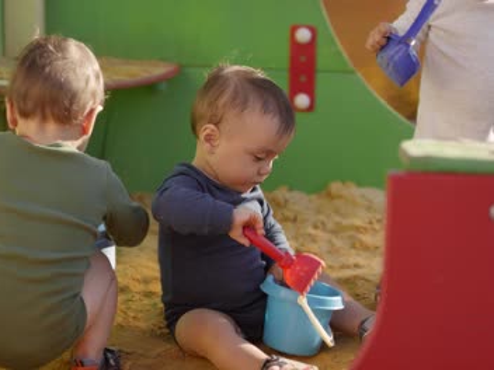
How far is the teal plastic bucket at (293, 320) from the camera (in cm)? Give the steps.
Edges: (266, 307), (343, 307)
Actual size ≈ 12.5 cm
Apparent size = 343 - 266 = 77 px
Focal length ≈ 1940 px
Depth = focal length * actual size / apparent size = 1940 * 12.5 / 77 = 314.9 cm
